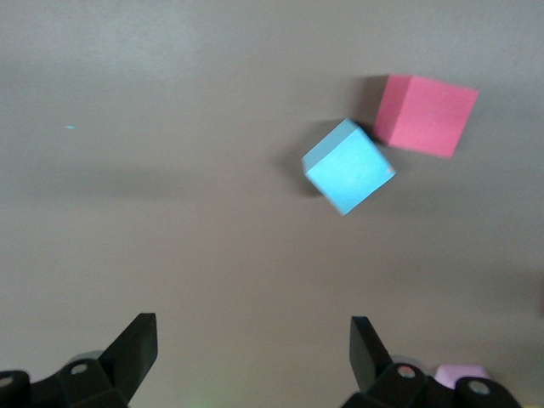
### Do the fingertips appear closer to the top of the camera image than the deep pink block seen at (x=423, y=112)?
no

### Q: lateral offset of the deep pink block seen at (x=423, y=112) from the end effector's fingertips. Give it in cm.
right 13.8

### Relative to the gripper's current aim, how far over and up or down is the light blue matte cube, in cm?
right 7.6, up 8.6

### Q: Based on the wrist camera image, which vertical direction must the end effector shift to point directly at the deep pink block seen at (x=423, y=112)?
up

